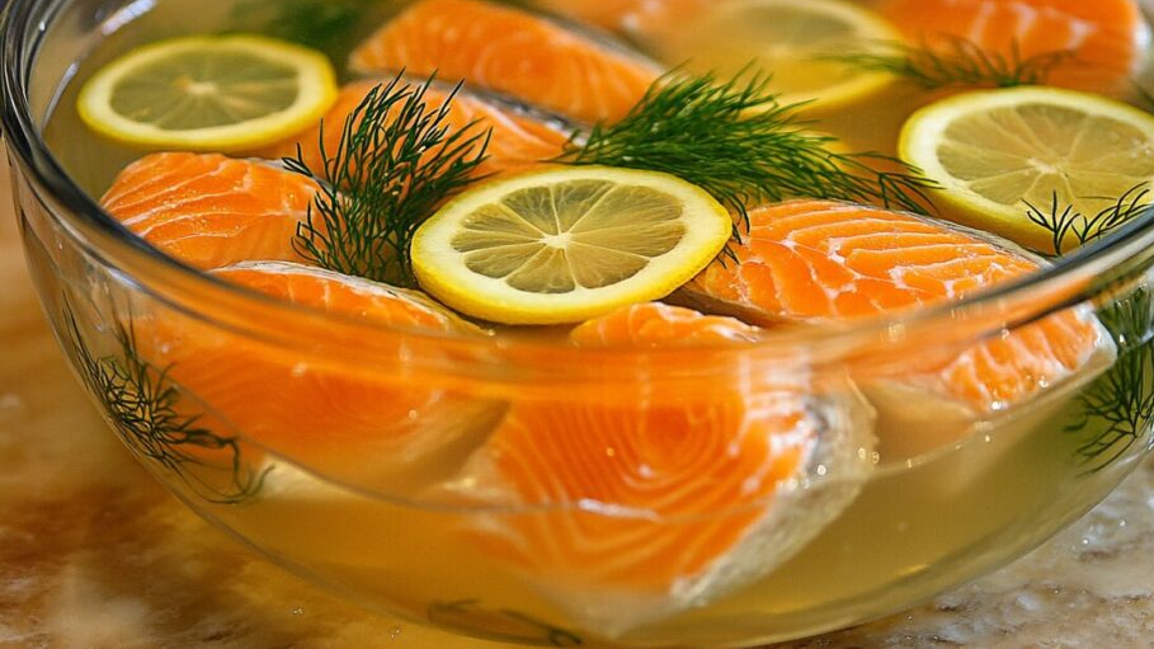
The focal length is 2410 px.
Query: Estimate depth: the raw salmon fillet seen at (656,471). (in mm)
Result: about 383 millimetres
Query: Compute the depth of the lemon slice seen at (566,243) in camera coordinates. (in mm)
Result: about 432 millimetres
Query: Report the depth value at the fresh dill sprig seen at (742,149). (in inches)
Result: about 18.4 inches
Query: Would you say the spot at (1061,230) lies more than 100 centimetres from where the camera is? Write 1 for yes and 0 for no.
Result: 0
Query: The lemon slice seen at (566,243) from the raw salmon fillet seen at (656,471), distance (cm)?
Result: about 6.2 centimetres
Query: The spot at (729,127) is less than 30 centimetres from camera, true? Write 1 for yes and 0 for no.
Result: 0
